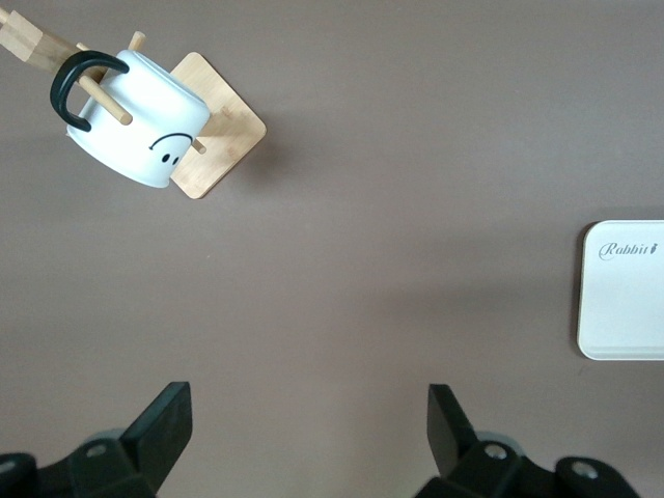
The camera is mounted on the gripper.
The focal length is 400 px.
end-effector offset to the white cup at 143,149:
Left 15.4 cm, up 13.5 cm, forward 19.1 cm.
